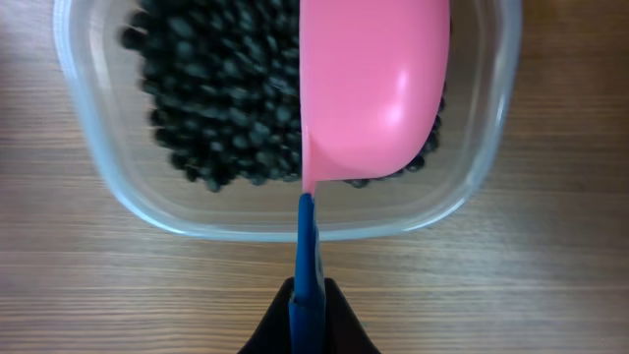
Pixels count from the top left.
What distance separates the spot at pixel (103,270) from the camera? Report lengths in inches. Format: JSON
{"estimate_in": 9.8}

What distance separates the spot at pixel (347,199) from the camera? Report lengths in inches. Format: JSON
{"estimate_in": 8.6}

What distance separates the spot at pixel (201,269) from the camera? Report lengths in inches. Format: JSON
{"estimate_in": 9.7}

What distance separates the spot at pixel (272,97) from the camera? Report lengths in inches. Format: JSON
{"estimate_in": 6.1}

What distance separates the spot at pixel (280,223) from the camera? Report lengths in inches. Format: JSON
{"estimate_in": 8.9}

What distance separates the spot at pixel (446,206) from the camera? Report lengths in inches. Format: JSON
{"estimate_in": 5.4}

